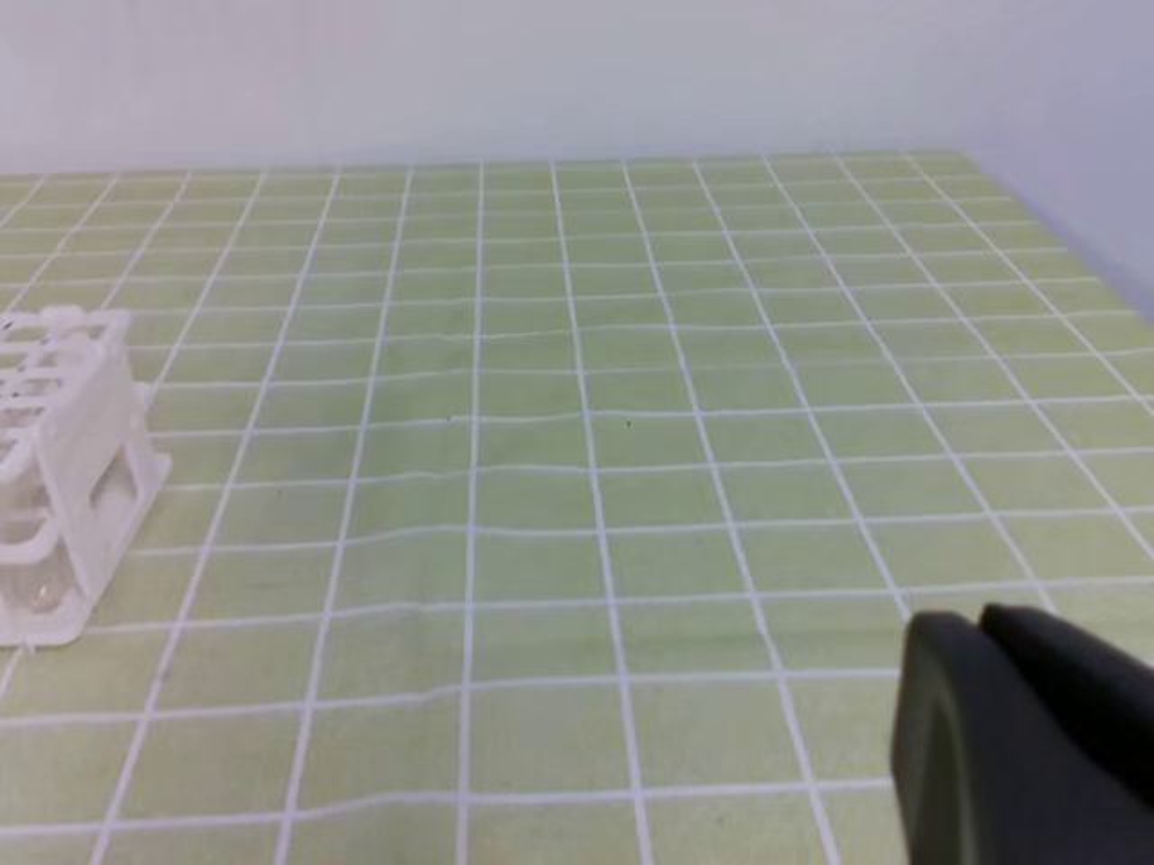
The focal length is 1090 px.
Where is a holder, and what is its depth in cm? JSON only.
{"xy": [78, 473], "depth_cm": 35.0}
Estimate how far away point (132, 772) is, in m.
0.306
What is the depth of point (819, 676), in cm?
33.5
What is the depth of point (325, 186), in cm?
71.0
